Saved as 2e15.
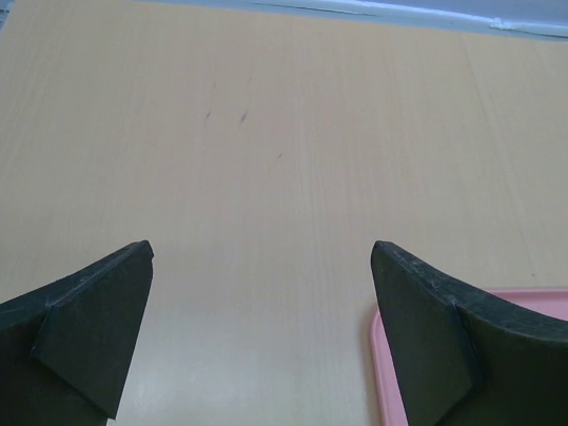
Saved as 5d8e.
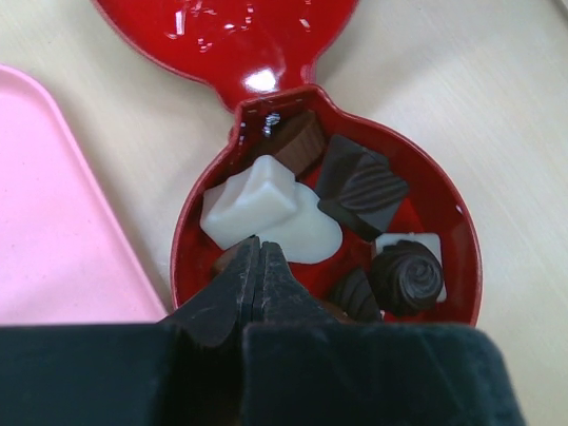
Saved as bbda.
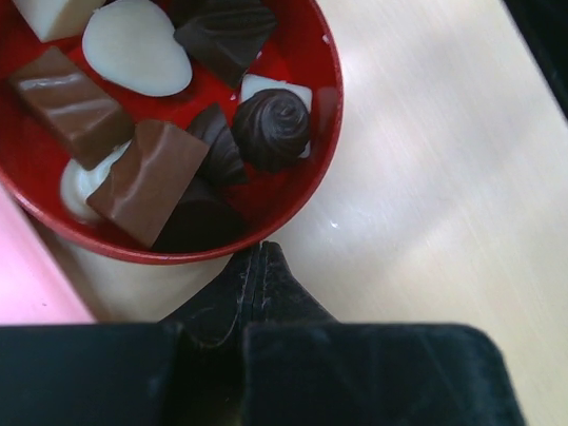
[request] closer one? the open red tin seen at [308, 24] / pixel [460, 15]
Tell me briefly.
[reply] The open red tin seen at [308, 24] is nearer.
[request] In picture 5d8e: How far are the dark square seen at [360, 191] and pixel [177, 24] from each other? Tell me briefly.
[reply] Straight line: 0.097 meters.
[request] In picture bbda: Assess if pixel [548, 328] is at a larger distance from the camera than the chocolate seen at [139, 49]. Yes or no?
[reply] Yes.
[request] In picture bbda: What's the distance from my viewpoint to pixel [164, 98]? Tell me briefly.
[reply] I'd estimate 0.139 meters.
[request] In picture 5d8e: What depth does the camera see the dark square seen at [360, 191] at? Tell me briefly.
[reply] The dark square seen at [360, 191] sits about 0.148 meters away.
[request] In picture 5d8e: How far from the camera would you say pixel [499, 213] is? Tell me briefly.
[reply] The camera is 0.192 meters from pixel [499, 213].
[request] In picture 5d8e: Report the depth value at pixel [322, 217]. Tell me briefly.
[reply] Pixel [322, 217] sits about 0.151 meters away.
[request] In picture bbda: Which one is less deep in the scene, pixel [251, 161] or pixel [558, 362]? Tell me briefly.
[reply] Pixel [251, 161] is in front.
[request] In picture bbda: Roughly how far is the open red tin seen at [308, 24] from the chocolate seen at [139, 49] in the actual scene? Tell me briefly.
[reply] 0.056 meters or so.
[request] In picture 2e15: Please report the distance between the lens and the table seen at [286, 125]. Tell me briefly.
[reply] It's roughly 0.392 meters from the lens.
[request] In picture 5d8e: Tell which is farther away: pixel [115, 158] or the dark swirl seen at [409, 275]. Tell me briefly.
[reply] I think pixel [115, 158].
